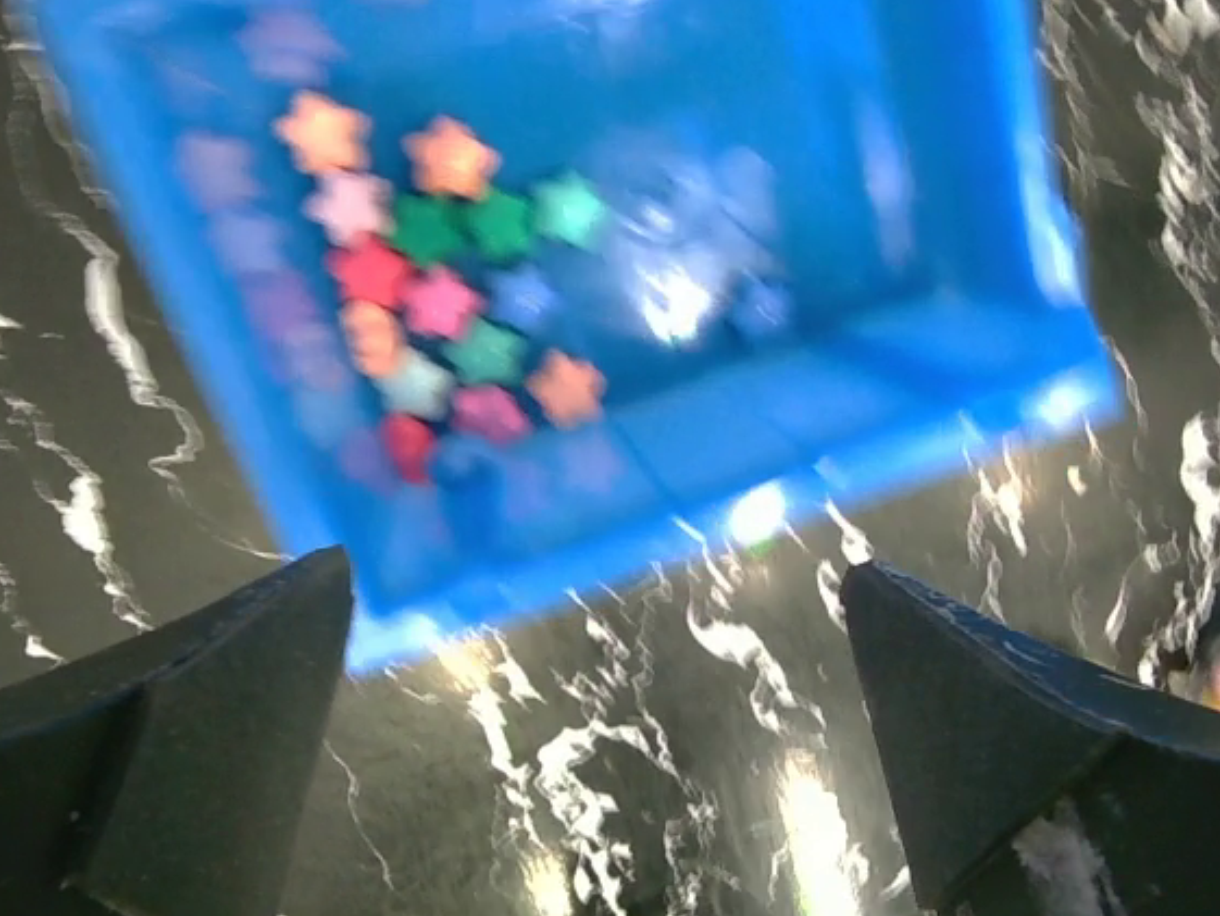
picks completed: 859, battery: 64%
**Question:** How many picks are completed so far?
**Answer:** 859 picks have been completed.

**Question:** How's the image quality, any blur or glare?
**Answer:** The tray and its contents are blurry, and there are bright glare spots on the shiny surfaces.

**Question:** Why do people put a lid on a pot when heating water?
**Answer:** It traps heat and steam, so the water boils faster.

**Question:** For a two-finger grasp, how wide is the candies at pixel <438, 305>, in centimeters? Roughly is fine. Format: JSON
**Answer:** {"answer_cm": 2}

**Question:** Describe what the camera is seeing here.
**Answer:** A blue tray holding a cluster of small colourful star-shaped pieces sits on a dark, shiny, marble-like surface, with two black gripper fingers in the foreground.

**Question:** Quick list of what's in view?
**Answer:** Blue tray, small colourful stars, black gripper fingers, dark veined surface

